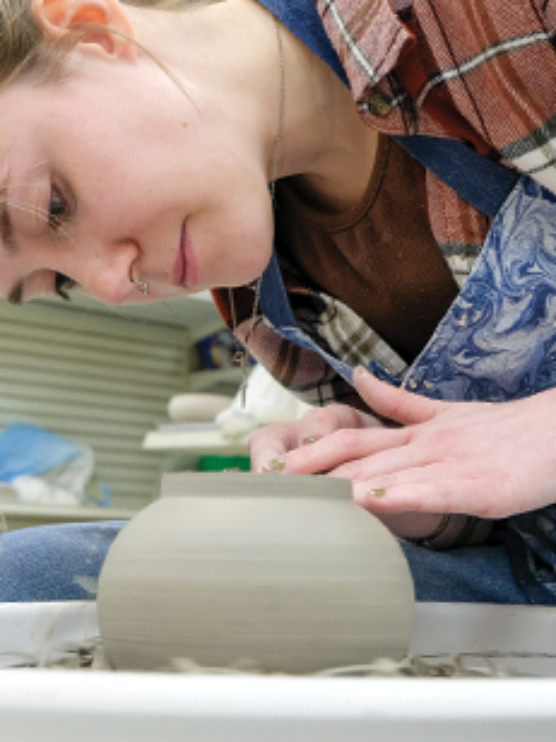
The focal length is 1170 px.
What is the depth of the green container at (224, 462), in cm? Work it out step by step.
Endpoints: (198, 463), (250, 463)
Physical span ~ 11.1 cm
Apparent span = 250 - 198 = 52 px
Depth = focal length * physical span / apparent span = 1170 * 11.1 / 52 = 249.8 cm
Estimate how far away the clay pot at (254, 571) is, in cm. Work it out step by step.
Endpoints: (98, 577), (413, 581)
Physical span ~ 15.6 cm
Apparent span = sqrt((413 - 98)**2 + (581 - 577)**2) = 315 px
Depth = focal length * physical span / apparent span = 1170 * 15.6 / 315 = 57.9 cm
